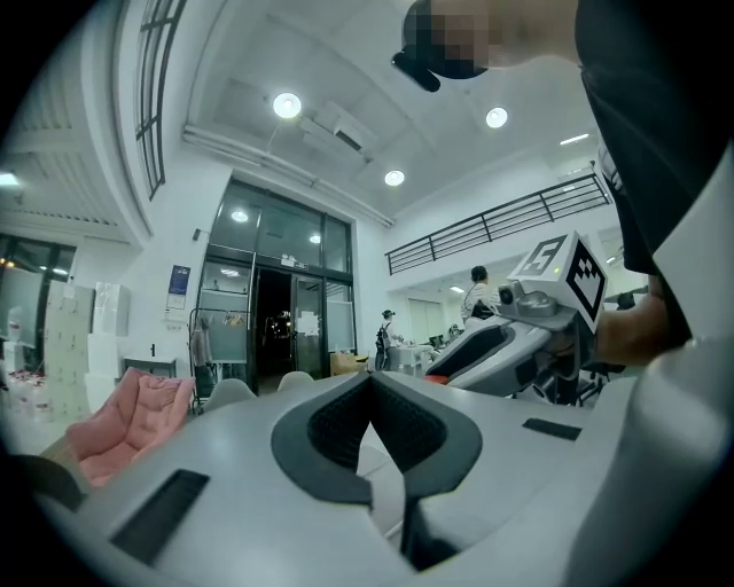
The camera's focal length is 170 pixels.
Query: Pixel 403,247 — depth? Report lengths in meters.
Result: Approximately 5.457 m
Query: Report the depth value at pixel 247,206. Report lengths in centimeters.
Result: Approximately 328.4 cm
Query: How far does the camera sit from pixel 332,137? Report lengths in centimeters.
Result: Approximately 312.1 cm
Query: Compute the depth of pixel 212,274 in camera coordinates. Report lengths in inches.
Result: Approximately 101.8 in
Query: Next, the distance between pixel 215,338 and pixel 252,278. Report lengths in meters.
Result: Approximately 1.363 m
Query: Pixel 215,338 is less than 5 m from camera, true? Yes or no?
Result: Yes
